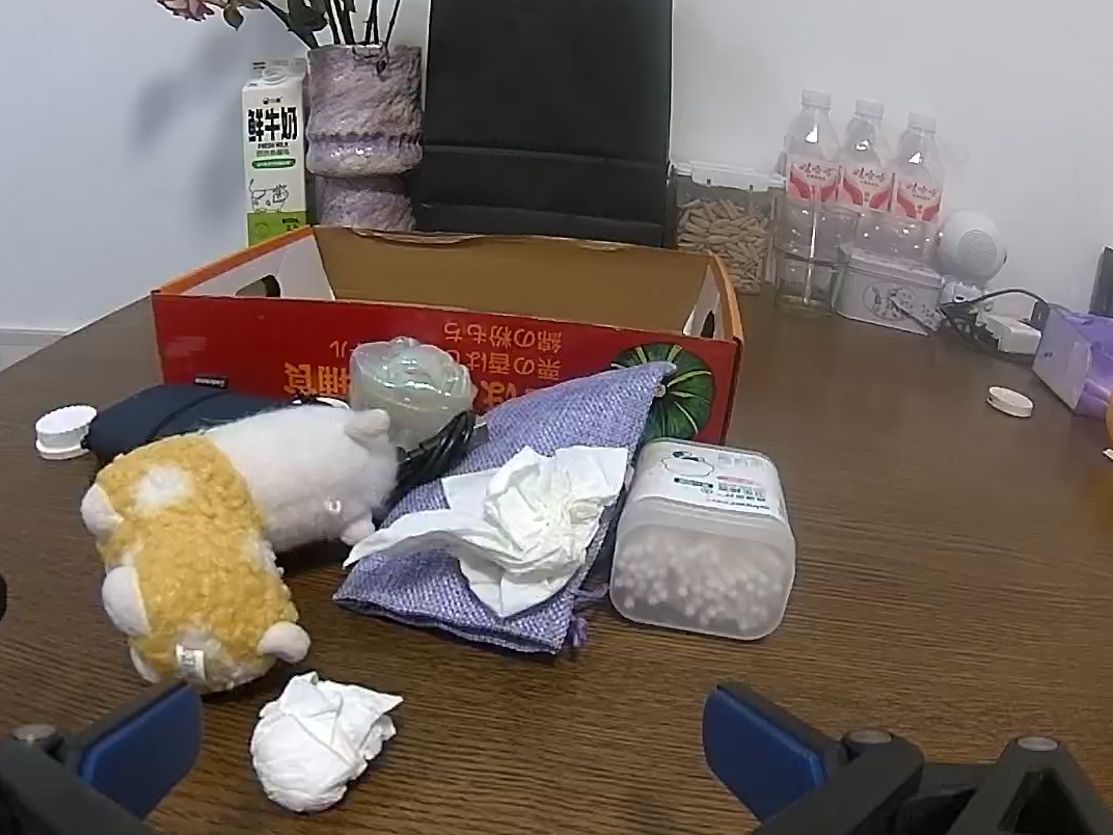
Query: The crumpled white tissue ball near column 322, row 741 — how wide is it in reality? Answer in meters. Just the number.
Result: 0.035
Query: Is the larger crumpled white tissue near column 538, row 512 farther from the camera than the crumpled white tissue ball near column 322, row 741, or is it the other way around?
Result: larger crumpled white tissue
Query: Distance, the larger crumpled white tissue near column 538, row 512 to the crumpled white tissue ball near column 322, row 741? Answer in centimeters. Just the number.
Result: 10.9
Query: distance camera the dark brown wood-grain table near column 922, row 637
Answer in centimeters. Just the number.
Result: 27.4
